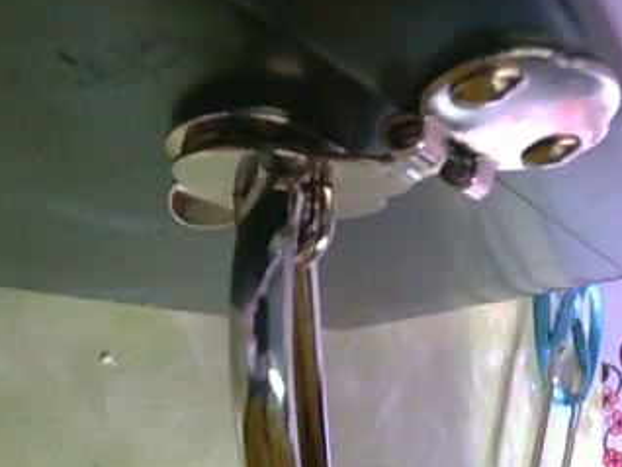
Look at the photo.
From the camera, how far is the spot at pixel column 462, row 339, in centimetres? around 34.1 centimeters
Can you tell how far the spot at pixel column 458, row 315 is from the camera, in centimetres? around 33.8 centimeters
From this vantage point, how far off is the spot at pixel column 429, row 393, in centimetres? around 30.6 centimeters
How far is the spot at pixel column 345, row 409 from me, looking through this camera, in centimetres? around 24.8 centimeters
